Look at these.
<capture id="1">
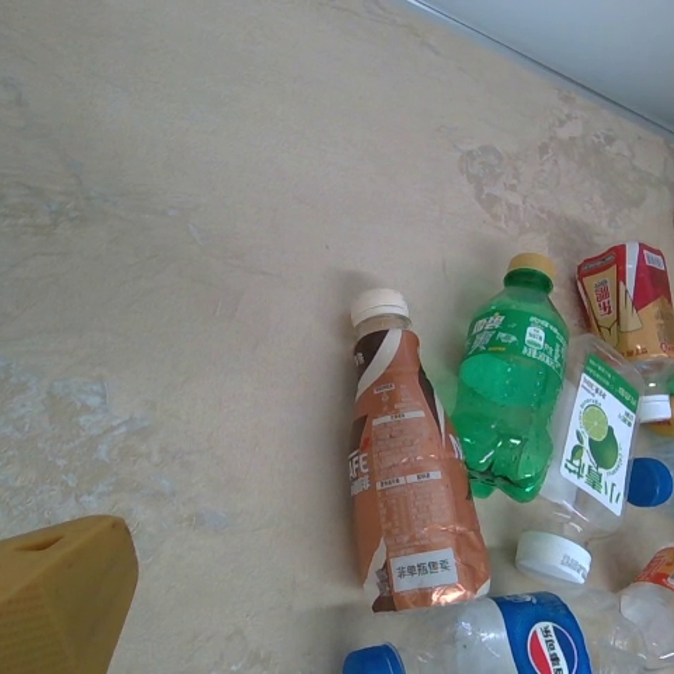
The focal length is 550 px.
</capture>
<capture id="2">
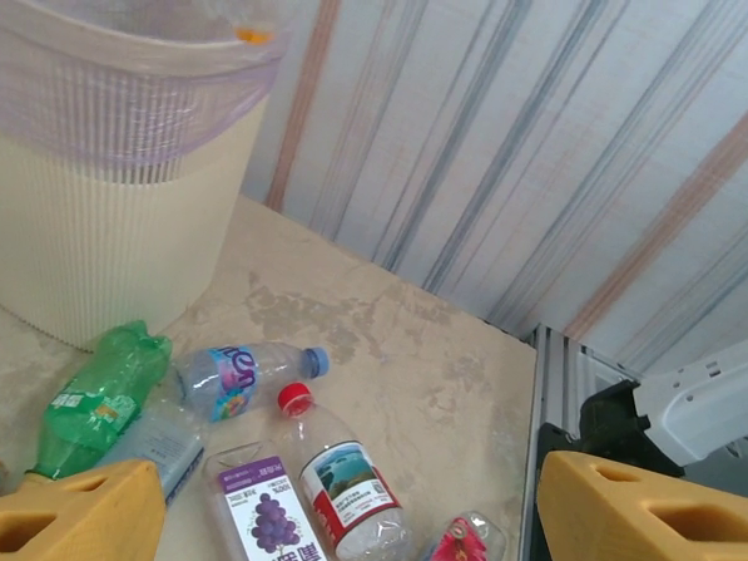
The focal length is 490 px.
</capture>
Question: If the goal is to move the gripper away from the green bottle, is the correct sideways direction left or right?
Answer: Right.

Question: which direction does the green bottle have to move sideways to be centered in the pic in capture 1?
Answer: Left.

